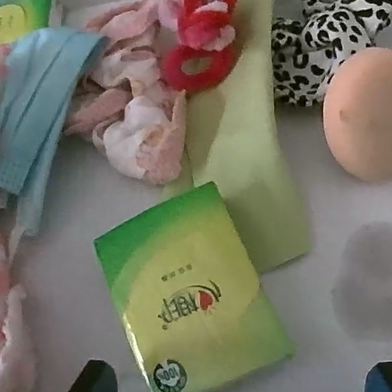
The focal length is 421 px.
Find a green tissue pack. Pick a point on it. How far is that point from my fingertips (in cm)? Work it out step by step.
Where the fingertips would meet: pixel (239, 369), depth ≈ 12.9 cm
Green tissue pack: pixel (192, 302), depth ≈ 12.5 cm
Forward = object depth - fingertip depth = 12.5 - 12.9 = -0.4 cm
Right of the fingertips ≈ -1.4 cm
Down from the fingertips ≈ -2.2 cm
Total distance = sqrt(forward^2 + right^2 + down^2) = sqrt((-0.4)^2 + (-1.4)^2 + (-2.2)^2) = 2.6 cm
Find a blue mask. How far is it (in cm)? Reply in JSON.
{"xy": [39, 101], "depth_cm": 14.3}
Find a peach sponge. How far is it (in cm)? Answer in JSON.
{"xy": [377, 118], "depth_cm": 13.3}
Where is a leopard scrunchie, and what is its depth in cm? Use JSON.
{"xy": [333, 11], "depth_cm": 14.0}
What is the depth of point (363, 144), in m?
0.137
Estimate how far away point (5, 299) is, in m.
0.137
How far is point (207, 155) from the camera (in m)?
0.153
